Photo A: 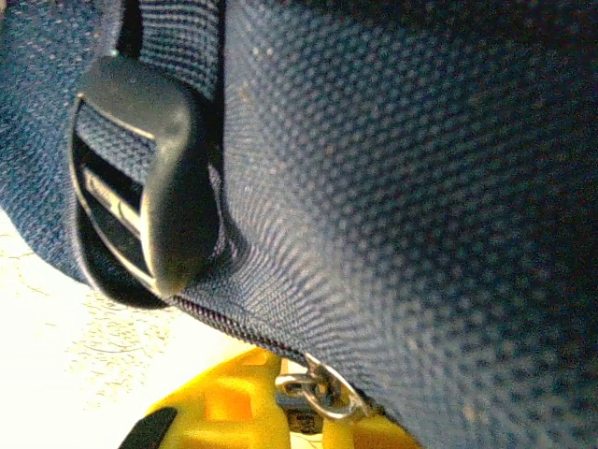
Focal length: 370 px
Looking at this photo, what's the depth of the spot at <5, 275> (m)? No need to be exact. 0.19m
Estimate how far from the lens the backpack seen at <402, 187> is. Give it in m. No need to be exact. 0.05m
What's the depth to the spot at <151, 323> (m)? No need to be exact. 0.15m
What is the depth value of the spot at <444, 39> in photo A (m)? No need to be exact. 0.05m
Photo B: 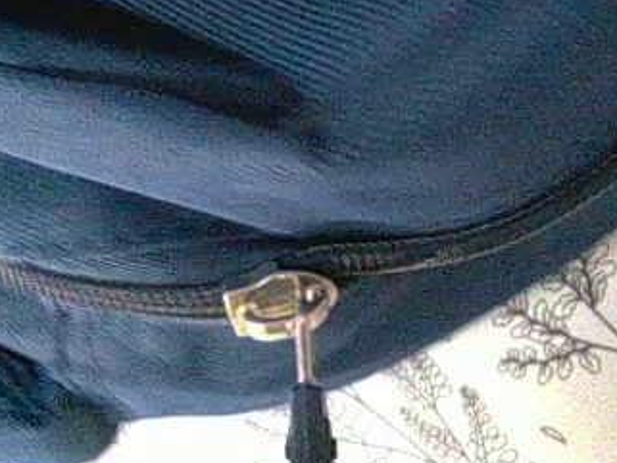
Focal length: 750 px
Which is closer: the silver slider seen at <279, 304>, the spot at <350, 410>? the silver slider seen at <279, 304>
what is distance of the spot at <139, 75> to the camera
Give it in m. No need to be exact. 0.09m
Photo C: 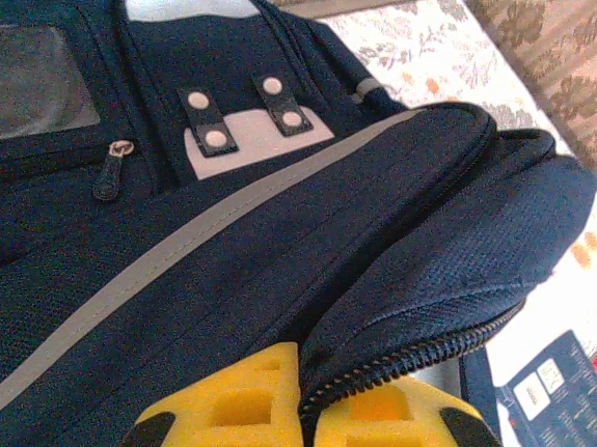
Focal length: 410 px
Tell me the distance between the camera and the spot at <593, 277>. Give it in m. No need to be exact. 0.49m
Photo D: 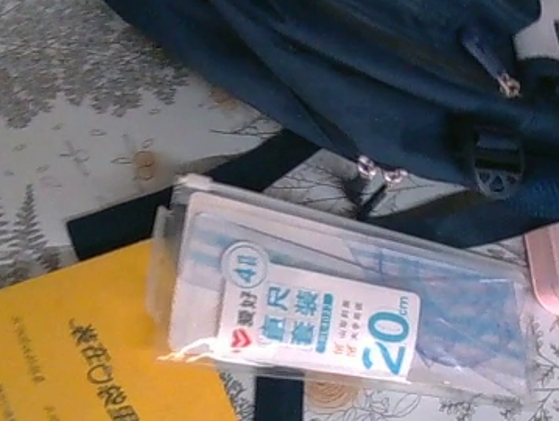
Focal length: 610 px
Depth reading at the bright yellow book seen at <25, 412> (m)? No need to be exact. 0.25m
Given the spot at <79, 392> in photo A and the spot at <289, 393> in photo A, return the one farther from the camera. the spot at <79, 392> in photo A
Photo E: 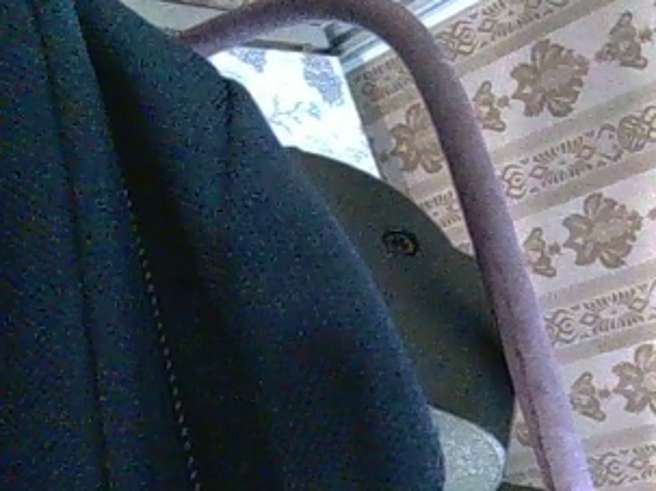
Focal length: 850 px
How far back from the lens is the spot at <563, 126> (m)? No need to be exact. 0.75m
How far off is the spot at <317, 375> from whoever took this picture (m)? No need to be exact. 0.09m
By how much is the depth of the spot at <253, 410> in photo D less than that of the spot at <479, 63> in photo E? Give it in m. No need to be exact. 0.49m
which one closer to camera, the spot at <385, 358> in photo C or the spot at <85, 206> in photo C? the spot at <385, 358> in photo C
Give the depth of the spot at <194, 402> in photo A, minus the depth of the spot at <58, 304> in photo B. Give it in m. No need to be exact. -0.04m
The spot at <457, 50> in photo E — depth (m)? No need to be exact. 0.80m
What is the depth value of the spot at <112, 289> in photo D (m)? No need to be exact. 0.28m
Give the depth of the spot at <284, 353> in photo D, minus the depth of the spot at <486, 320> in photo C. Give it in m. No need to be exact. 0.22m
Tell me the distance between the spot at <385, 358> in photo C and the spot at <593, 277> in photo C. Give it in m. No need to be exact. 0.55m
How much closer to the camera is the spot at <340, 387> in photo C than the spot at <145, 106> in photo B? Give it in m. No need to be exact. 0.02m
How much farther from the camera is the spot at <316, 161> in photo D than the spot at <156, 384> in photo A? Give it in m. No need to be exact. 0.22m
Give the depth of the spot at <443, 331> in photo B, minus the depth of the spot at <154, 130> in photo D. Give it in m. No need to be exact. -0.20m
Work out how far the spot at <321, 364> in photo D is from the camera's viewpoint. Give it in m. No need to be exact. 0.29m
